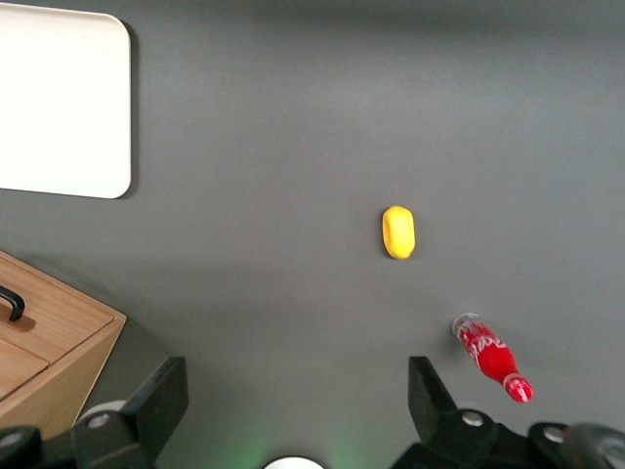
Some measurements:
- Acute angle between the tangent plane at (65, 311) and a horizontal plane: 89 degrees
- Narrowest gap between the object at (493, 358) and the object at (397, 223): 14.9 centimeters
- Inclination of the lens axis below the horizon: 78 degrees
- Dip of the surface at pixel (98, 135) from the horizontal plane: 1 degree
